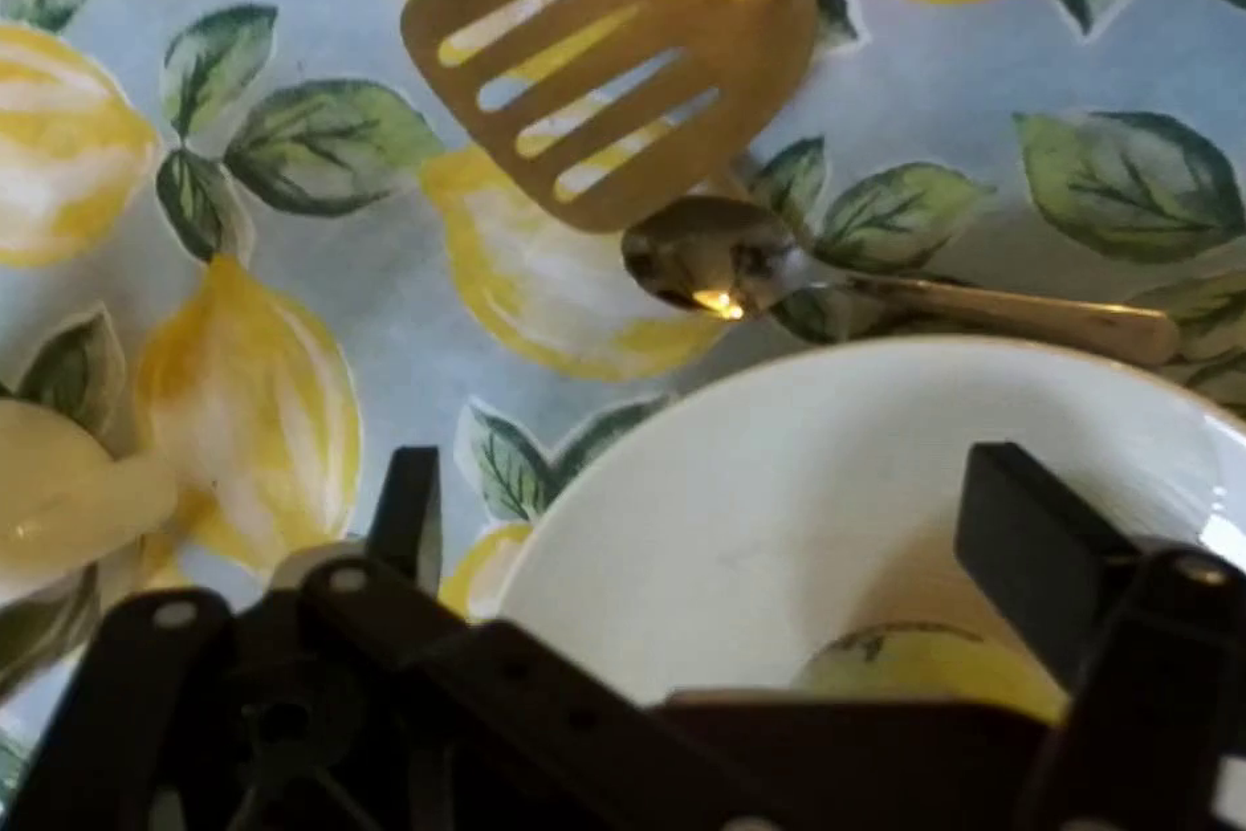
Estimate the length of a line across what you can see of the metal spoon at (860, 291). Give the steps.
Actual size ~ 12.8 cm
Endpoints: (626, 233), (1156, 365)
Size in pixels = sqrt((1156 - 626)**2 + (365 - 233)**2) = 546 px
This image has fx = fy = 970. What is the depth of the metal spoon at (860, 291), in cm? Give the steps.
Distance from the camera = focal length * actual size / size in pixels = 970 * 12.8 / 546 = 22.7 cm
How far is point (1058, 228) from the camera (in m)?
0.23
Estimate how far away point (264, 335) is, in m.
0.26
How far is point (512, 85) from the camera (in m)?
0.21
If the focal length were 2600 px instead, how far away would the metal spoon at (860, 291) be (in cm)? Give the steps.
Distance from the camera = focal length * actual size / size in pixels = 2600 * 12.8 / 546 = 61.0 cm
